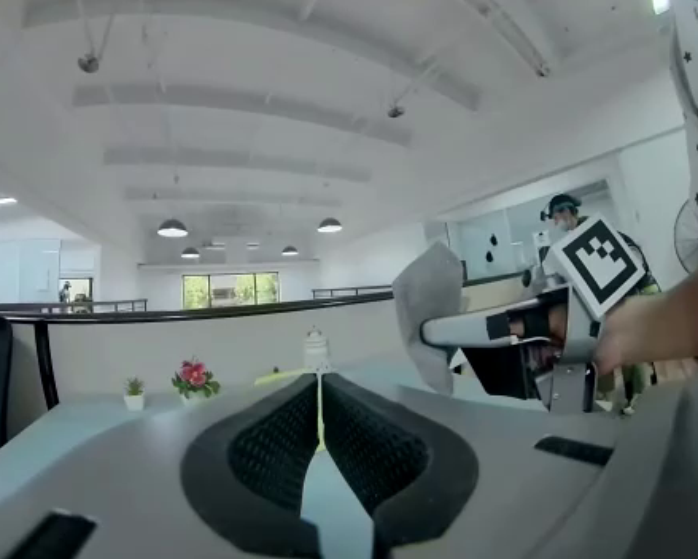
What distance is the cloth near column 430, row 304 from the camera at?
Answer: Roughly 0.7 ft from the viewpoint.
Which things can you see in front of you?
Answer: Gripper fingers, potted plants, table, hand-held device with marker, person, pendant lamps, windows, railing.
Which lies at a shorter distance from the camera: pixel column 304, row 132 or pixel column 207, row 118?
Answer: The nearer one is pixel column 207, row 118.
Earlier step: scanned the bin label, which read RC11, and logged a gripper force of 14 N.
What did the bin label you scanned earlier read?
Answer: The bin label read RC11.
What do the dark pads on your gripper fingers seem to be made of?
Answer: They look like they're made of a textured, flexible rubber or soft plastic.
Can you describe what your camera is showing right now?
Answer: A dark-padded gripper is held over a pale blue table in a bright white room, with potted plants on the table, a hand-held device with a square marker on the right, and a person in the background.
